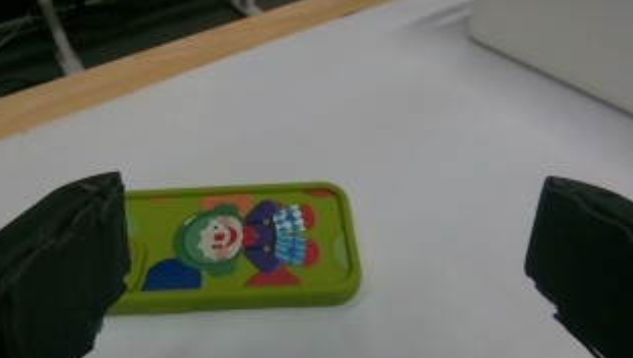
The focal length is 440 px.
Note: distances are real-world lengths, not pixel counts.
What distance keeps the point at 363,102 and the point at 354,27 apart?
0.412 feet

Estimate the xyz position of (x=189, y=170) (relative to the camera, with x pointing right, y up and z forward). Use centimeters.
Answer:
(-8.4, 0.5, 28.4)

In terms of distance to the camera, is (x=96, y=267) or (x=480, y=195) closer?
(x=96, y=267)

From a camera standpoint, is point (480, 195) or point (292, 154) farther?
point (292, 154)

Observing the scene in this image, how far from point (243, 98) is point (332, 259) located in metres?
0.17

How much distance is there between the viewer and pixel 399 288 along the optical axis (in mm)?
228

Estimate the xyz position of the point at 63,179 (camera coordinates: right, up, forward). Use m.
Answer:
(-0.165, 0.000, 0.275)

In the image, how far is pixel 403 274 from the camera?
0.23 metres

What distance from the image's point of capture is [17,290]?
0.183ft

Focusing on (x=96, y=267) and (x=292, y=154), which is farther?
(x=292, y=154)

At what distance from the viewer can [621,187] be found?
11.18 inches

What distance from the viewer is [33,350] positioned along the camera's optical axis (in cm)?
5.9

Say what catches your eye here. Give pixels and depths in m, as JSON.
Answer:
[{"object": "case", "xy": [243, 247], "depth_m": 0.229}, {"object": "empty bin", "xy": [597, 27], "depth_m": 0.323}]

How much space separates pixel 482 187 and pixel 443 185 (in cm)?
2.3

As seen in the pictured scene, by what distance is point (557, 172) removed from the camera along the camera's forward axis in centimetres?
29.2

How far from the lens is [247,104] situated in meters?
0.34

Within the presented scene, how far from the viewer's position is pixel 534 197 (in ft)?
0.91

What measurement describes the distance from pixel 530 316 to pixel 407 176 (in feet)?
0.35
